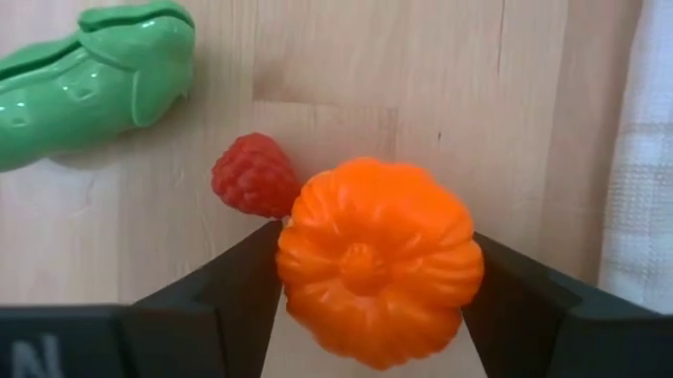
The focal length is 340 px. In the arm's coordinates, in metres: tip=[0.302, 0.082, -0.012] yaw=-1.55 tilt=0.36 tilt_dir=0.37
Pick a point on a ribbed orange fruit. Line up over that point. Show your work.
Ribbed orange fruit: at (380, 274)
Where the gripper would land: (367, 243)
Gap right in the picture ≈ 0.004 m
Gap up in the picture ≈ -0.001 m
Picture right, in the arm's axes = (cos(yaw), sin(yaw)) = (cos(-1.55), sin(-1.55)) = (0.021, -1.000)
Picture up, in the arm's axes = (-sin(yaw), cos(yaw)) = (1.000, 0.021)
Move = gap right × picture right + gap up × picture up = 0.004 × (0.021, -1.000) + (-0.001) × (1.000, 0.021) = (-0.001, -0.004) m
Goal = tip + move = (0.302, 0.082) + (-0.001, -0.004) = (0.301, 0.078) m
Distance to move = √((-0.001)² + (-0.004)²) = 0.004 m
Lined up before moving (within 0.02 m)? 0.004 < 0.02, so yes
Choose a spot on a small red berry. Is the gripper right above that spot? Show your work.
Small red berry: at (255, 174)
Where the gripper would land: (367, 243)
Gap right in the picture ≈ -0.032 m
Gap up in the picture ≈ 0.022 m
Picture right, in the arm's axes = (cos(yaw), sin(yaw)) = (cos(-1.55), sin(-1.55)) = (0.021, -1.000)
Picture up, in the arm's axes = (-sin(yaw), cos(yaw)) = (1.000, 0.021)
Move = gap right × picture right + gap up × picture up = -0.032 × (0.021, -1.000) + 0.022 × (1.000, 0.021) = (0.021, 0.032) m
Goal = tip + move = (0.302, 0.082) + (0.021, 0.032) = (0.323, 0.114) m
Distance to move = √(0.021² + 0.032²) = 0.038 m
Lined up (within 0.02 m)? 0.038 ≥ 0.02, so no
